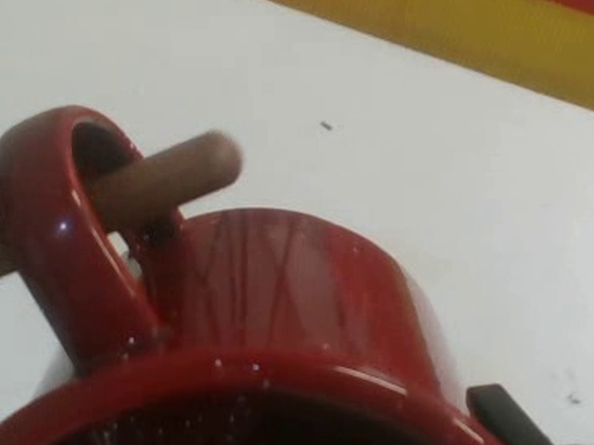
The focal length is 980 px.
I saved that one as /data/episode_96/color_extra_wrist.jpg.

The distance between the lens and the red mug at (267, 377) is 10.9 cm.
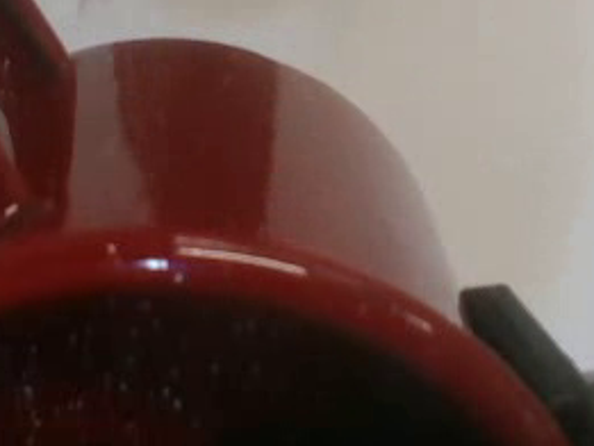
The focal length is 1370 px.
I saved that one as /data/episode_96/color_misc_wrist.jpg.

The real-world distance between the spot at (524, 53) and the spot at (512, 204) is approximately 4.5 cm.
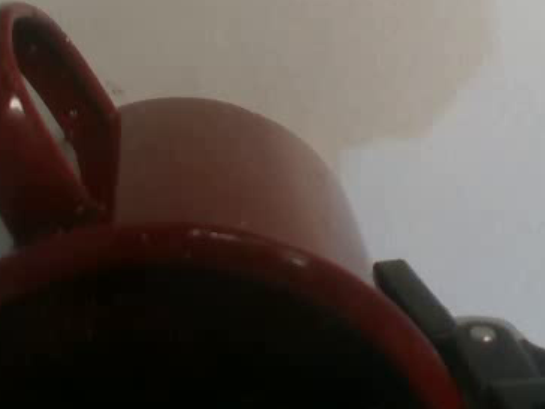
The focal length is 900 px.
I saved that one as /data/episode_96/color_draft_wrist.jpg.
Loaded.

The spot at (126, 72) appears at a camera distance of 24.0 cm.
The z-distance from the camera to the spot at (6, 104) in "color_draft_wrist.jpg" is 11.9 cm.
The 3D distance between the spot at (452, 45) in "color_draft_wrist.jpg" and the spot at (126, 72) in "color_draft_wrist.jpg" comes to 8.8 cm.
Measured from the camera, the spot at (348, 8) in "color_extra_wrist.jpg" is 98.4 cm away.
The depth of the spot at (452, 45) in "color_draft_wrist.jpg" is 24.4 cm.
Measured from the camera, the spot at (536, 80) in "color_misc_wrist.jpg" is 41.0 cm away.
